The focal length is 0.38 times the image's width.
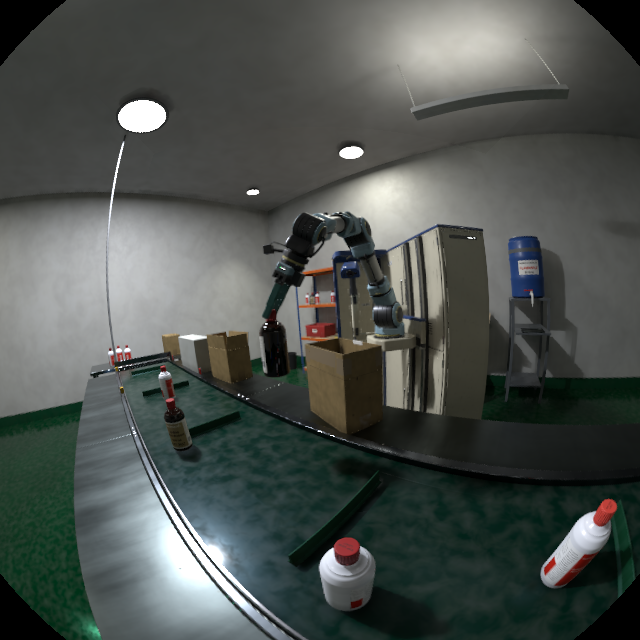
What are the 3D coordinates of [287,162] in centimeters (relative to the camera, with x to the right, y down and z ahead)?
(-44.4, -215.0, 286.7)

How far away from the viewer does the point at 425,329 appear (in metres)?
0.996

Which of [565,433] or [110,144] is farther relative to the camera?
[110,144]

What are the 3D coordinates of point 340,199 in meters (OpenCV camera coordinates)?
(0.324, -1.904, 3.563)

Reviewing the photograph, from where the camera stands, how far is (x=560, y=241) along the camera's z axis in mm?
1705

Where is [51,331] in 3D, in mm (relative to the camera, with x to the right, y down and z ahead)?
(-3546, 152, 1842)

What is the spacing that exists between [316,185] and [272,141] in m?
1.488

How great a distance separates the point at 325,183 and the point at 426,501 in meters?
4.206

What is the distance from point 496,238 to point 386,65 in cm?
216.2

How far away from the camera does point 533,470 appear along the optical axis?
13.88 inches

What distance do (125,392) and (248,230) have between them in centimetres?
390.7

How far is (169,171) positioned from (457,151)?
378.7 cm

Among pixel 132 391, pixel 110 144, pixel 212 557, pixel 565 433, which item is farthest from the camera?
pixel 110 144

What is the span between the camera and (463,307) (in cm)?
88.4

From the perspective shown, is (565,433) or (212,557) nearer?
(212,557)

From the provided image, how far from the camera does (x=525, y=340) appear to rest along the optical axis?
2146 millimetres

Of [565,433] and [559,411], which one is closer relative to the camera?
[565,433]

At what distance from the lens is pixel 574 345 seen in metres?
1.711

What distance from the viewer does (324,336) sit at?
358.7cm

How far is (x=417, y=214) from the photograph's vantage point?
283.6 cm

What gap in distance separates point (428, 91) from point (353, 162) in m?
1.645

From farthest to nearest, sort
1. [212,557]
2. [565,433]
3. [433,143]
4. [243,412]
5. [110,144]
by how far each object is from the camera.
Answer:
[433,143] → [110,144] → [243,412] → [565,433] → [212,557]

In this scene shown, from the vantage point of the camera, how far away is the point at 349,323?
1606mm
